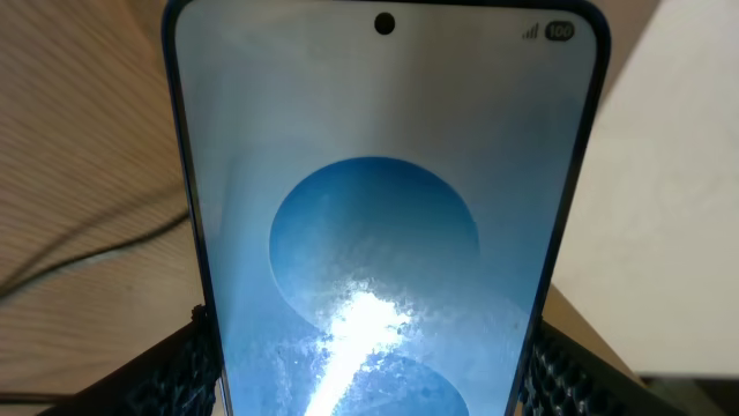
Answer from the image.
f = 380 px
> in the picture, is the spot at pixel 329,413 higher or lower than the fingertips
lower
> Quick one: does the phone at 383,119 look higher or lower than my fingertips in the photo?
higher
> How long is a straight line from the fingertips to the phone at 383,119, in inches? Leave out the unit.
2.2
